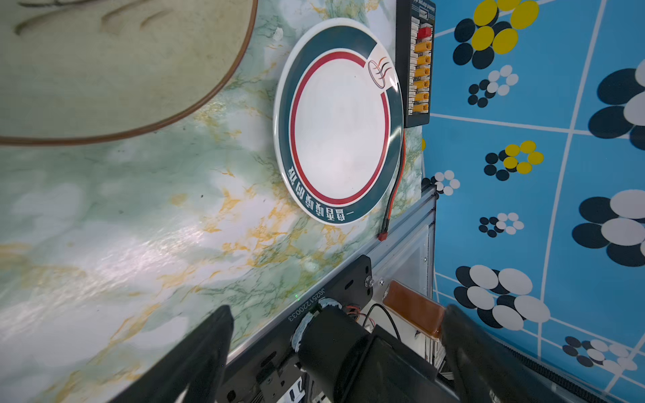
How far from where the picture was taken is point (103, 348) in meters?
0.131

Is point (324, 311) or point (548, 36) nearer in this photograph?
point (324, 311)

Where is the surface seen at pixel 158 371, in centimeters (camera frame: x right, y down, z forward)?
(-4.9, 4.7, 6.2)

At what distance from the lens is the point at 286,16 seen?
174 mm

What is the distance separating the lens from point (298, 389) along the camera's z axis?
25.6cm

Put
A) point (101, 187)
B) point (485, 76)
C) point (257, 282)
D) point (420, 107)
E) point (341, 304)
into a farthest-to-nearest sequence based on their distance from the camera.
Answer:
1. point (485, 76)
2. point (420, 107)
3. point (341, 304)
4. point (257, 282)
5. point (101, 187)

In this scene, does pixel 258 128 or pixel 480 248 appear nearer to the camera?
pixel 258 128

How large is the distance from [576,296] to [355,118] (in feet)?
1.392

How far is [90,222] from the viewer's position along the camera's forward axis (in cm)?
11.8

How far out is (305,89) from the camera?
19.3 centimetres

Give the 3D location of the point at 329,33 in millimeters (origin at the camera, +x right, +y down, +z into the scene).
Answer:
(-4, -125, 193)

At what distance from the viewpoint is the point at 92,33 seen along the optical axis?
0.105 metres

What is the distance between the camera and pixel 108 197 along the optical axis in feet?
0.398

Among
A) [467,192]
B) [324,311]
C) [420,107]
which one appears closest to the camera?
[324,311]

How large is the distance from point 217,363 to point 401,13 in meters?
0.348

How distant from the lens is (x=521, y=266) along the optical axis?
1.259ft

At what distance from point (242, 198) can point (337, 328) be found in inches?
5.65

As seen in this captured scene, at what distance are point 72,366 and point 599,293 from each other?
562mm

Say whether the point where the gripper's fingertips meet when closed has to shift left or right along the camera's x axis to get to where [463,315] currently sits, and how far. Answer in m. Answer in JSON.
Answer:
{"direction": "right", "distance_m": 0.048}

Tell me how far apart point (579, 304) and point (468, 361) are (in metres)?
0.433

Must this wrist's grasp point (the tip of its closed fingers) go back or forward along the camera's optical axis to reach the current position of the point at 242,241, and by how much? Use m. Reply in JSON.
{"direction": "forward", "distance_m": 0.086}

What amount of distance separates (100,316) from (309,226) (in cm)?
15.3

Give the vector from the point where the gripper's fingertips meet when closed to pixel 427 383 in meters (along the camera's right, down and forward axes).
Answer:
(0.059, 0.064, 0.047)

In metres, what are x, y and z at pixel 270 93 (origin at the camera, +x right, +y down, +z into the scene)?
(-0.049, -0.070, 0.175)

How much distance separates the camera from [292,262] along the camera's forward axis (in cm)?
22.2

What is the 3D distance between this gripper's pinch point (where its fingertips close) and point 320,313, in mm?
148

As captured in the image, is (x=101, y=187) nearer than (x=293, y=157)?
Yes
